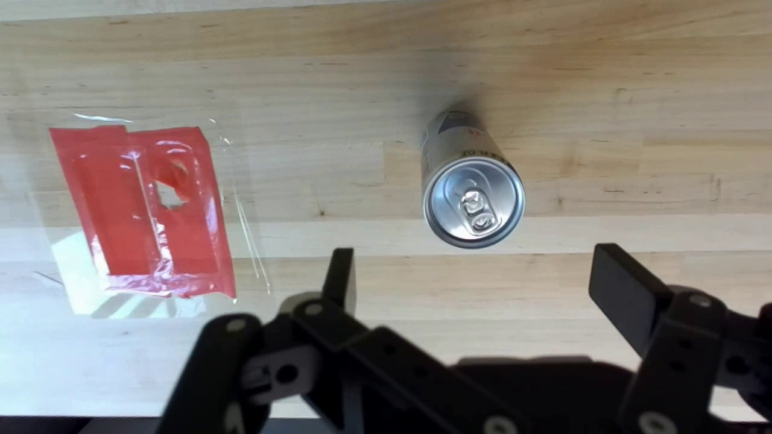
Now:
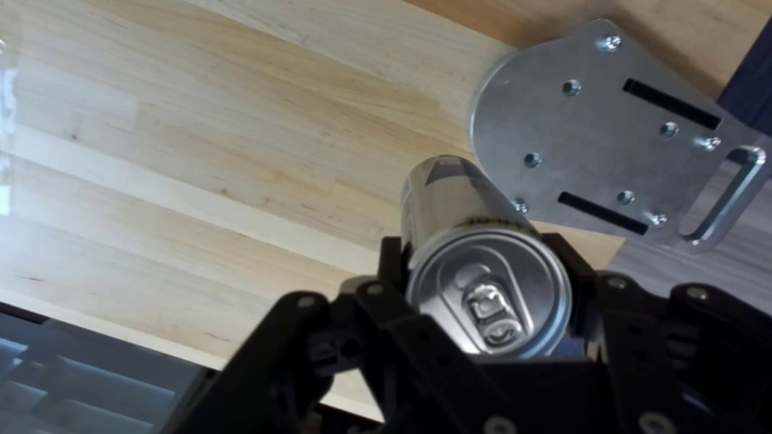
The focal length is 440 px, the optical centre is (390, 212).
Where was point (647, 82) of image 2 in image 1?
out of view
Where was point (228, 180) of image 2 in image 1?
hidden
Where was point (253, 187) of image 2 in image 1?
[538, 193]
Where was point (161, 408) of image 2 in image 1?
out of view
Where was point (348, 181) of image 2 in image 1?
[661, 138]
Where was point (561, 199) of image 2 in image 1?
out of view
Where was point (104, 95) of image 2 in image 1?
[345, 154]
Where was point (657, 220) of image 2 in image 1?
out of view
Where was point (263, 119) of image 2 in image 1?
[535, 105]
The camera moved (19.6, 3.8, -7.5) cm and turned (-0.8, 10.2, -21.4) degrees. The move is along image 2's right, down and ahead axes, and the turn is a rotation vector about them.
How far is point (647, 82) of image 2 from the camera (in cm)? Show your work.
In image 1: out of view, so can't triangulate
Estimated depth ≈ 38.3 cm
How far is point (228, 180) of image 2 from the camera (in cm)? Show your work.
In image 1: hidden, so can't triangulate
Estimated depth ≈ 45.0 cm
